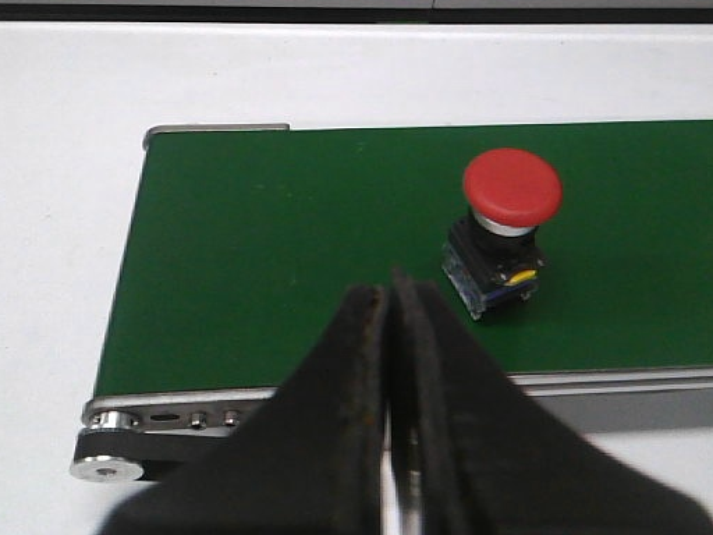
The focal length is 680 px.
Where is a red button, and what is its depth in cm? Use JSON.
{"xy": [513, 187], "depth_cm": 26.0}
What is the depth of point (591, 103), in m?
0.51
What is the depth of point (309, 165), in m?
0.37
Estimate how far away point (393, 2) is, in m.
0.56
